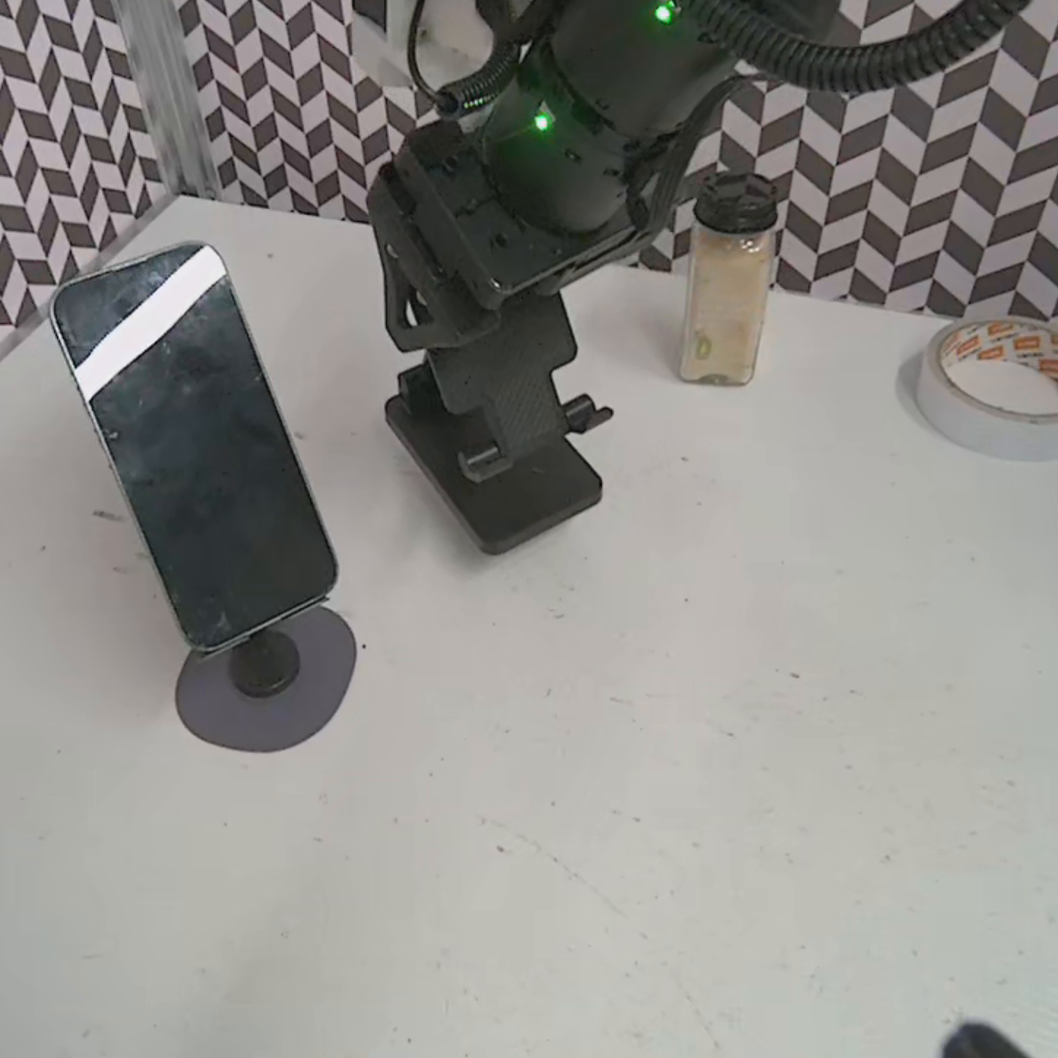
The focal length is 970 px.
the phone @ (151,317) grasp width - 7.0 centimetres
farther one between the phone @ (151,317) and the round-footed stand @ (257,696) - The round-footed stand
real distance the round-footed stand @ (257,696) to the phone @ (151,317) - 16.7 centimetres
